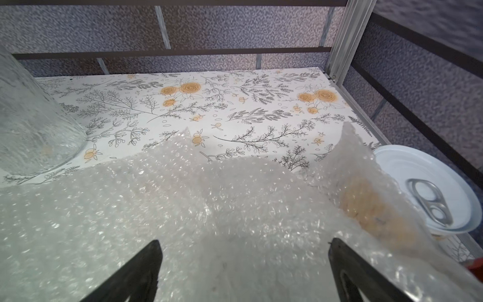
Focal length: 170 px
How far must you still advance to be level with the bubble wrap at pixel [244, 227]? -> Roughly 5.6cm ahead of the tips.
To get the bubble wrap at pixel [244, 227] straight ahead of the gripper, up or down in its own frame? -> Move the gripper down.
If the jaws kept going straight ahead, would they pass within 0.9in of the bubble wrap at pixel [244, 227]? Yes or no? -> No
